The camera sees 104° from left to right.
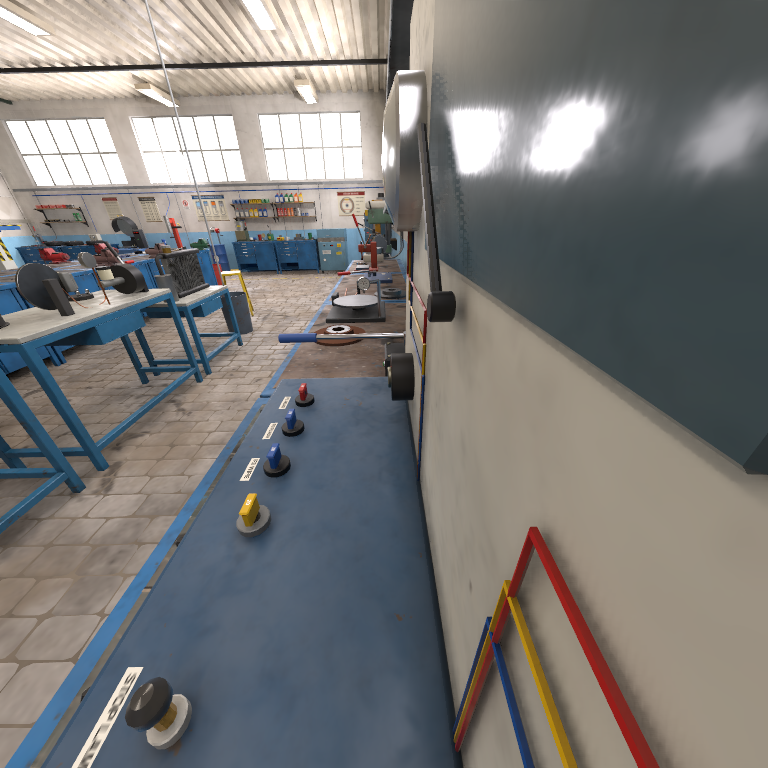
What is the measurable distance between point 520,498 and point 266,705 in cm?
29.9

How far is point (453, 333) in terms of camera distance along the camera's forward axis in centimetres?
22.3

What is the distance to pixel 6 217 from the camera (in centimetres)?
770.4

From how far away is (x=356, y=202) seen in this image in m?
8.066

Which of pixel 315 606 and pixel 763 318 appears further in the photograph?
pixel 315 606

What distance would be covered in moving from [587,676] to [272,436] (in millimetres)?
546

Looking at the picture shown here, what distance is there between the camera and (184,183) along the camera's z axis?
782.6 centimetres

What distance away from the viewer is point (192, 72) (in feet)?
19.556

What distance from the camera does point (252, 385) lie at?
2703 mm

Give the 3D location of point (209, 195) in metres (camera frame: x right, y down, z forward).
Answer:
(-4.678, -5.053, 7.953)

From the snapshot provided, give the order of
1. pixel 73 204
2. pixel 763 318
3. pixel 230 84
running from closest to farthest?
pixel 763 318 < pixel 230 84 < pixel 73 204

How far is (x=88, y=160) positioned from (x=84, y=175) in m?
0.409

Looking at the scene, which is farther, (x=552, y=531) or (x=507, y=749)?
(x=507, y=749)

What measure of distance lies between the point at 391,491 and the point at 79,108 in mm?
11945

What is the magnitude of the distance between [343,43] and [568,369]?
300.82 inches

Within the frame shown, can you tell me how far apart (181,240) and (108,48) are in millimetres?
3968

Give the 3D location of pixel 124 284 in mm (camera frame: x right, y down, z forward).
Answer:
(-1873, -718, 2142)

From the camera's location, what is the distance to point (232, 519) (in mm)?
403

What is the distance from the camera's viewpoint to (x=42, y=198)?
795.9cm

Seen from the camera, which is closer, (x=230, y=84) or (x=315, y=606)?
(x=315, y=606)

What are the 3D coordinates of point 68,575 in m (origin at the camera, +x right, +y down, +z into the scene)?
(-1.348, 0.818, 1.267)

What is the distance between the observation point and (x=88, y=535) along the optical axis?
56.17 inches

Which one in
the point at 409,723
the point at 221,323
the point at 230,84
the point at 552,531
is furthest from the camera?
the point at 230,84
